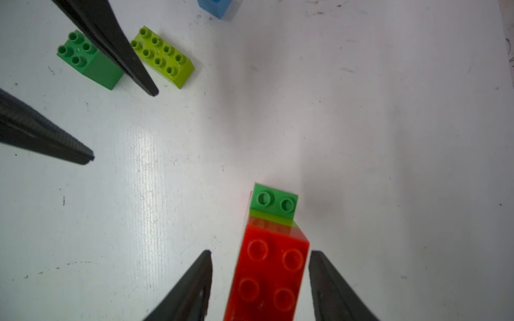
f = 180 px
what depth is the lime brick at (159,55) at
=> Roughly 20.6 cm
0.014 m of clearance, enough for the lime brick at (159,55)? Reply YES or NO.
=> NO
